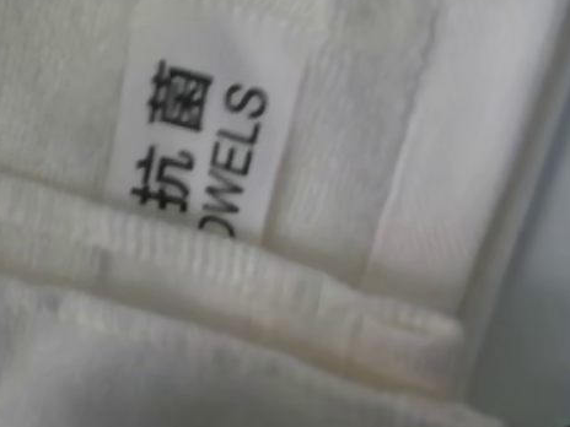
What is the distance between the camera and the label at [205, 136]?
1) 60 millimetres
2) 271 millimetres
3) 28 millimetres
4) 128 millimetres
4
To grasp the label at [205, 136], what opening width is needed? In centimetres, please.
2.9 centimetres
